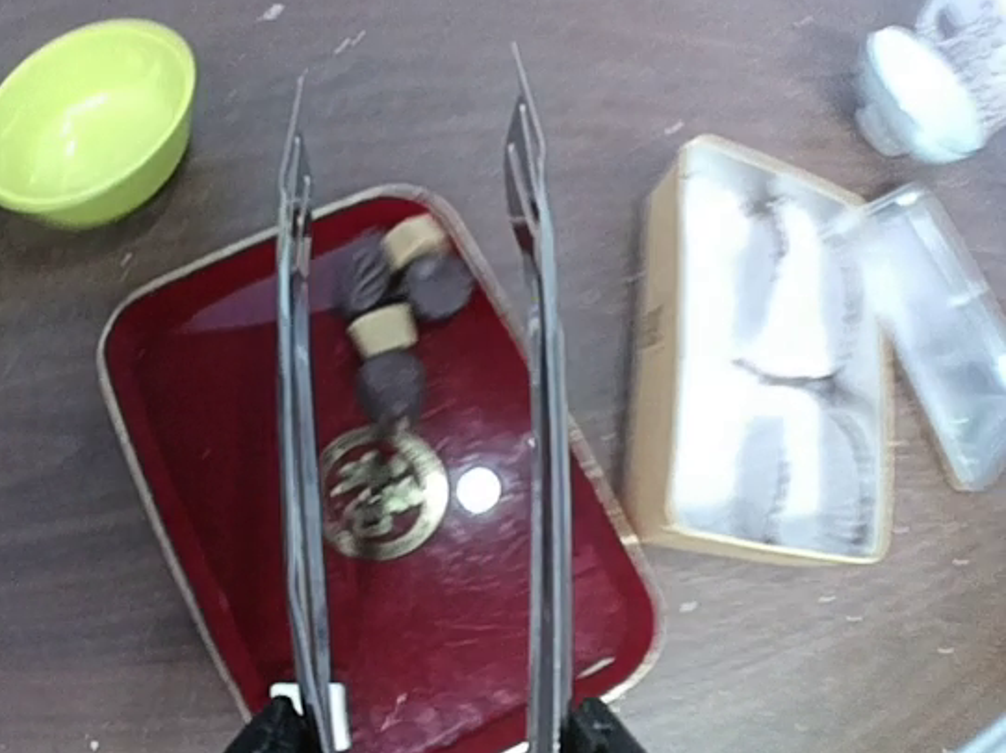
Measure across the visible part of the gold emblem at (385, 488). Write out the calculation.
Physical size ≈ 4.9 cm
Endpoints: (385, 440), (385, 559)
Size in the image = 559 - 440 = 119 px
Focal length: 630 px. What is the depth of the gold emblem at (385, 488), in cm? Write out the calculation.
Depth = focal length × physical size / size in the image = 630 × 4.9 / 119 = 25.9 cm
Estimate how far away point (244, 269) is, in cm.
26.6
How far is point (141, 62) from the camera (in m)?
0.265
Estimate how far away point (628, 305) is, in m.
0.293
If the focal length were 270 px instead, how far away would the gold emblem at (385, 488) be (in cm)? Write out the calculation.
Depth = focal length × physical size / size in the image = 270 × 4.9 / 119 = 11.1 cm
